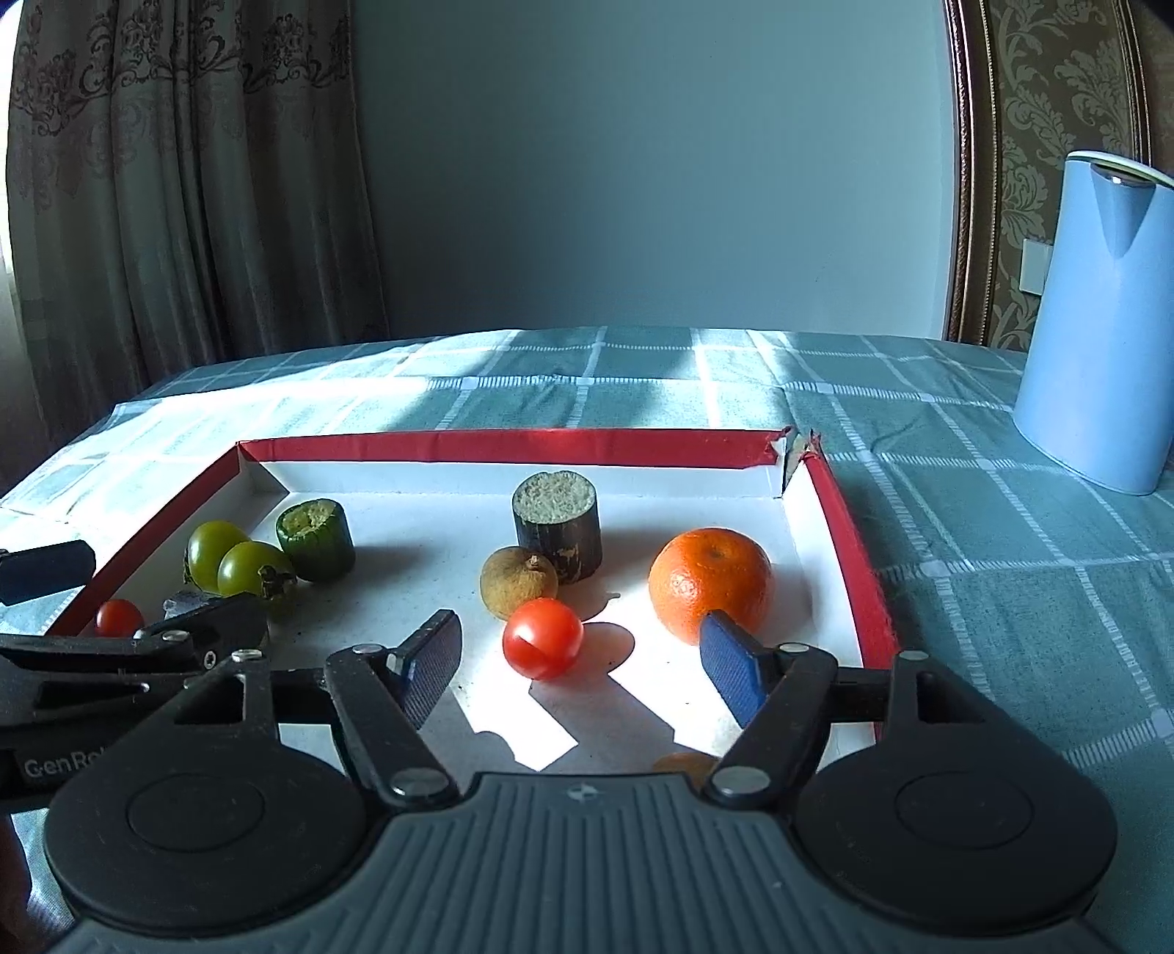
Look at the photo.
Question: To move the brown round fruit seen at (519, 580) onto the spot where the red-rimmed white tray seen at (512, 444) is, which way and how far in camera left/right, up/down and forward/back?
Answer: Left: 12mm, up: 54mm and forward: 78mm.

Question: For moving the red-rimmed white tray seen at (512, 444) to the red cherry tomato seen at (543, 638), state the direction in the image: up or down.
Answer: Down.

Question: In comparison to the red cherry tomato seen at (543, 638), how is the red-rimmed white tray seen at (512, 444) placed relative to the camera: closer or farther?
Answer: Farther.

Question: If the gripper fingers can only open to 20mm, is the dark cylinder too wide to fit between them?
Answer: Yes.

